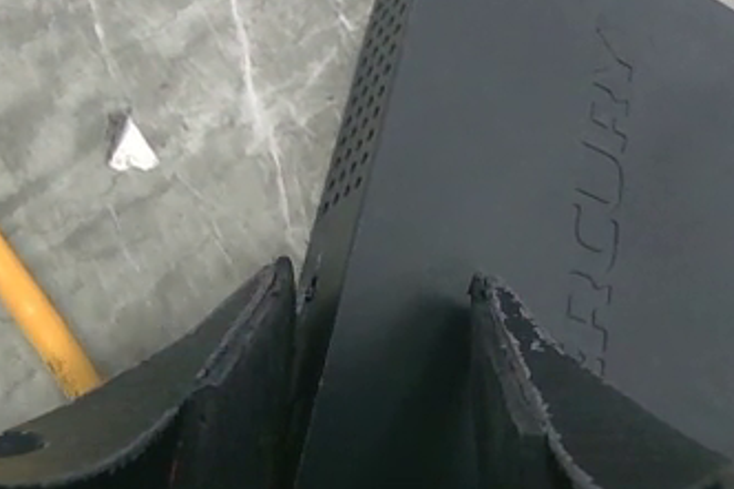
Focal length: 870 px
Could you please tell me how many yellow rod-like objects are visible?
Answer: There is one yellow rod-like object visible.
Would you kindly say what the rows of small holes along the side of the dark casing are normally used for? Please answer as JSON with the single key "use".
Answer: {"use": "ventilation"}
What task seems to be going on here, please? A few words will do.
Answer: Gripping or reaching for a dark box
